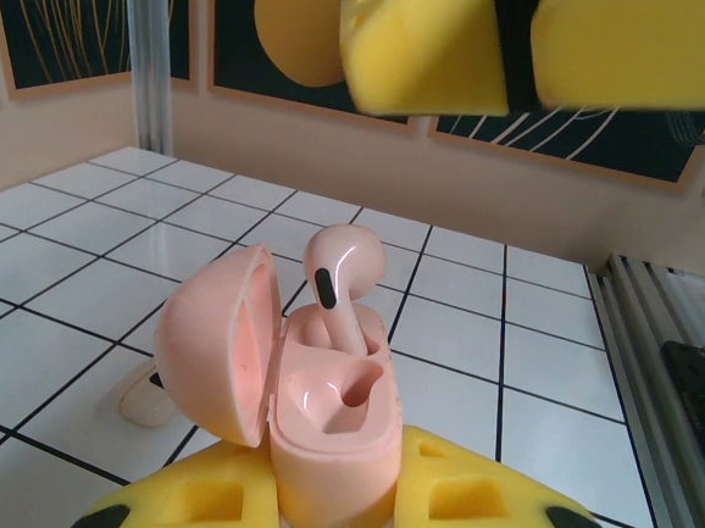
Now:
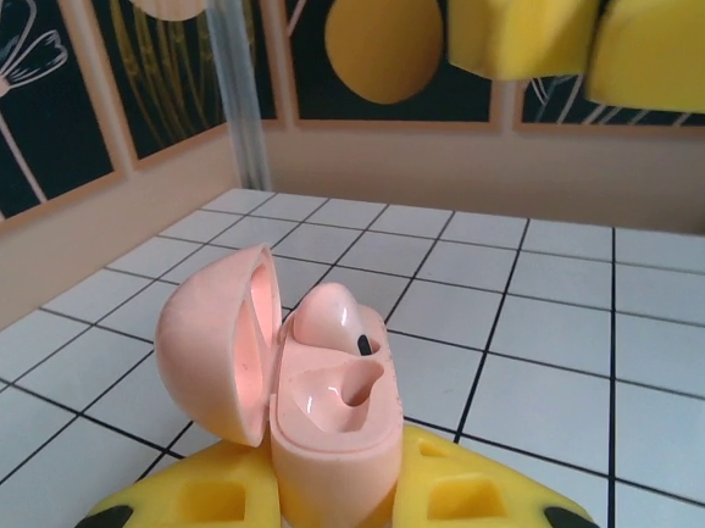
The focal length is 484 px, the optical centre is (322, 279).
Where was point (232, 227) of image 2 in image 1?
[123, 187]
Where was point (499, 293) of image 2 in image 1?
[401, 292]
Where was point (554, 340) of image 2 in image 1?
[450, 343]
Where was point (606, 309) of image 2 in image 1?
[497, 318]
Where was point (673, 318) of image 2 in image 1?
[553, 333]
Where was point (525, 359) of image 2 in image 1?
[422, 359]
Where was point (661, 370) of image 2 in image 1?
[542, 379]
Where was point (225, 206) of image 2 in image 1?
[117, 163]
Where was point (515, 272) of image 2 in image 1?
[416, 274]
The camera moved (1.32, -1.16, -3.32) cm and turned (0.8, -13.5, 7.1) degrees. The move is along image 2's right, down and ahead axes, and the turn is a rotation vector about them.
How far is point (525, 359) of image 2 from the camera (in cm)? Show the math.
Same point in image 1: (422, 359)
Lens distortion: small
Without the rotation = (422, 359) rotated by (-0.8, 13.5, -7.1) degrees = (560, 351)
Shift in x = 560 - 525 = 35 px
Pixels from centre = 560 - 322 = 238 px
Depth = (focal length * move right - pixels from centre * move ahead) / shift = (484 * 1.32 - 238 * (-3.32)) / 35 = (638.88 - (-790.16)) / 35 = 1429.04 / 35 = 40.8 cm
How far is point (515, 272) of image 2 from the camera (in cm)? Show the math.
Same point in image 1: (416, 274)
Lens distortion: small
Without the rotation = (416, 274) rotated by (-0.8, 13.5, -7.1) degrees = (541, 261)
Shift in x = 541 - 515 = 26 px
Pixels from centre = 541 - 322 = 219 px
Depth = (focal length * move right - pixels from centre * move ahead) / shift = (484 * 1.32 - 219 * (-3.32)) / 26 = (638.88 - (-727.08)) / 26 = 1365.96 / 26 = 52.5 cm
